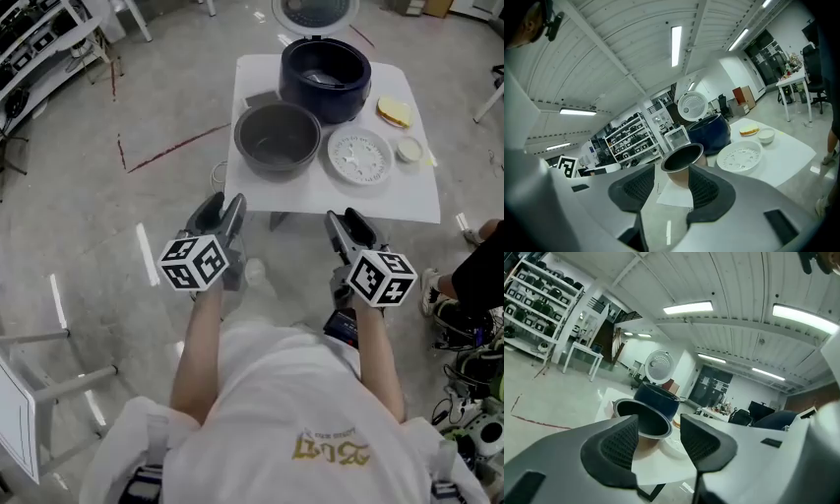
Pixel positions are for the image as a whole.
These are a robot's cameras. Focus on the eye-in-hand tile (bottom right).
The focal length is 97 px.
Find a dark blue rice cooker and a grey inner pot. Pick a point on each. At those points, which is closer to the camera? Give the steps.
Dark blue rice cooker: pixel (656, 397), depth: about 49.1 cm
Grey inner pot: pixel (643, 420), depth: about 41.0 cm
Depths: 41.0 < 49.1
Closer: grey inner pot
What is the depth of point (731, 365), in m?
3.783
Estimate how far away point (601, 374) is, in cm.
296.8
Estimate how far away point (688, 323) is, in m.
2.538
